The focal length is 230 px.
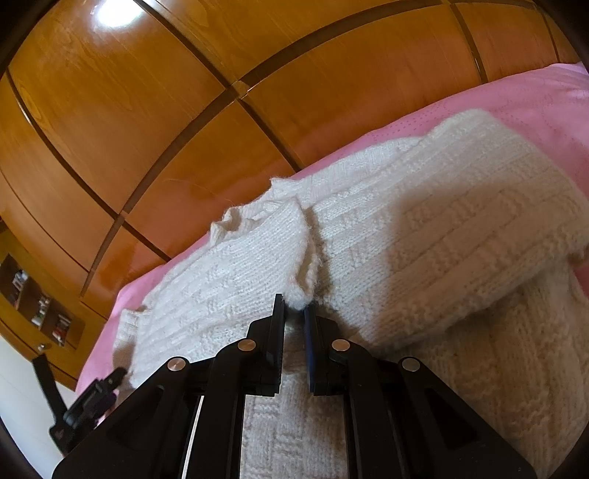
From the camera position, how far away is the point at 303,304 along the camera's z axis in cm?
11.1

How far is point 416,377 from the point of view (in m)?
0.060

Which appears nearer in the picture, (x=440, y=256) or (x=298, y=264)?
(x=440, y=256)

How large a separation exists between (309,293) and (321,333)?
0.025 meters

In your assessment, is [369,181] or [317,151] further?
[317,151]

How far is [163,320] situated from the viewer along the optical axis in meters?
0.187

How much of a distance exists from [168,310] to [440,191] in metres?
0.237

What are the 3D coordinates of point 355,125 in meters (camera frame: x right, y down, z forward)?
(0.088, -0.178, 0.292)

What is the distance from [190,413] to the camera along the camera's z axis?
5.3 centimetres

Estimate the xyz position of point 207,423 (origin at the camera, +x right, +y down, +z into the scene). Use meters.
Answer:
(-0.024, 0.048, 0.044)

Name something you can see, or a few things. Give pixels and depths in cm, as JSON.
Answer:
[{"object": "white knit sweater", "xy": [442, 240], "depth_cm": 9.0}]

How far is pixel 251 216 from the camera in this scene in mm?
283

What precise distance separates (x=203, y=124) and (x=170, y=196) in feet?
0.502

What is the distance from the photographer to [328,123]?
0.960ft

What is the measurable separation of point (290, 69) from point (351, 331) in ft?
1.027

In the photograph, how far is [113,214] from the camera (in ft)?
1.268

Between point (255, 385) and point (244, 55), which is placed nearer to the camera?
point (255, 385)

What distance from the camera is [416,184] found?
113 mm
